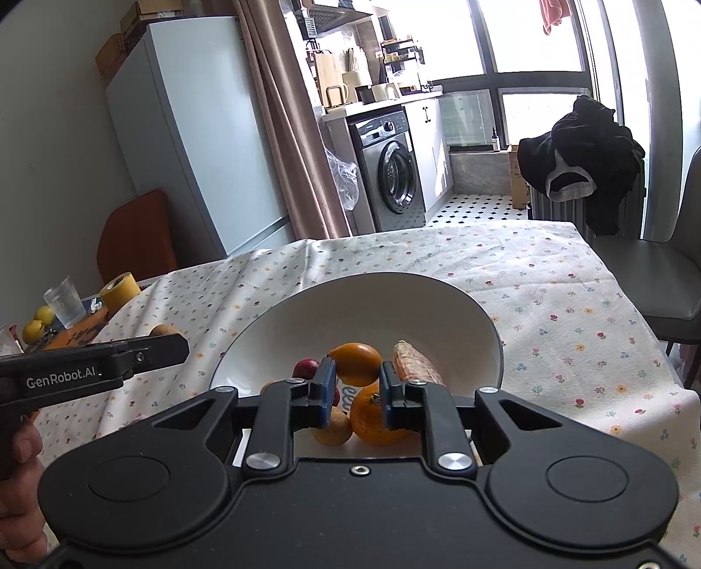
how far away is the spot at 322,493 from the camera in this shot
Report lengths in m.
About 0.048 meters.
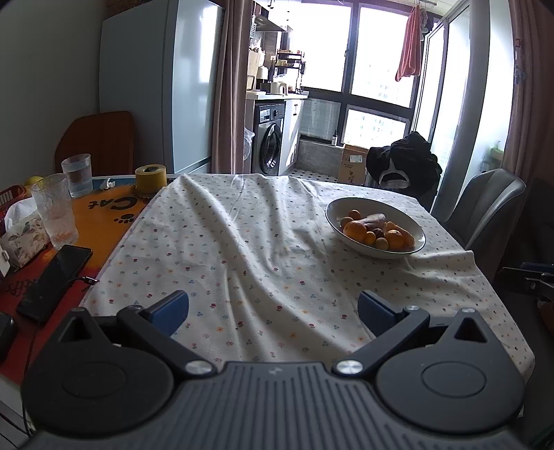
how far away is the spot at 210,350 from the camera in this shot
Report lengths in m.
About 0.257 meters.
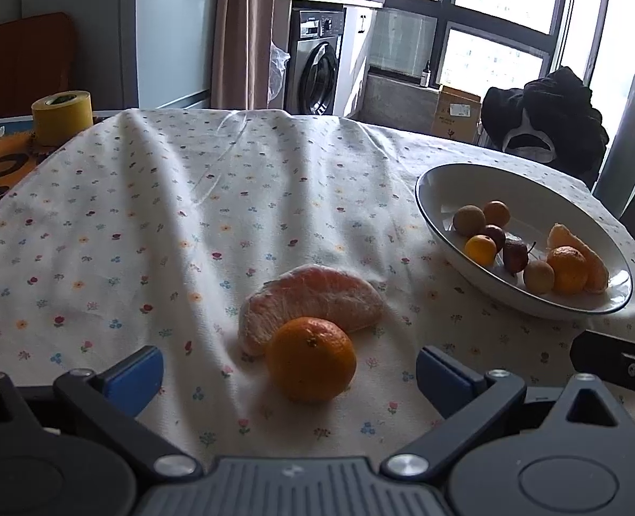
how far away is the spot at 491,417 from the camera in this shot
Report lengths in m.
About 0.074 meters.
